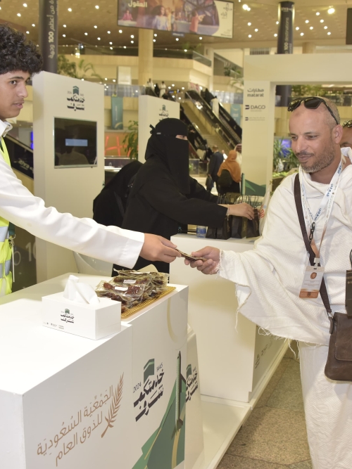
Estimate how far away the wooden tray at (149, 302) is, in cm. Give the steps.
Edges: (121, 317), (174, 286)
Physical size ≈ 20.9 cm
Size in pixels = √((174 − 121)² + (317 − 286)²) = 61 px
Focal length ≈ 540 px
Distance = focal length × physical size ÷ size in pixels = 540 × 20.9 ÷ 61 = 185.0 cm
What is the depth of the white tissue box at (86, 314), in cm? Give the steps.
Edges: (41, 311), (121, 321)
Physical size ≈ 22.8 cm
Size in pixels = √((121 − 41)² + (321 − 311)²) = 81 px
Distance = focal length × physical size ÷ size in pixels = 540 × 22.8 ÷ 81 = 152.0 cm
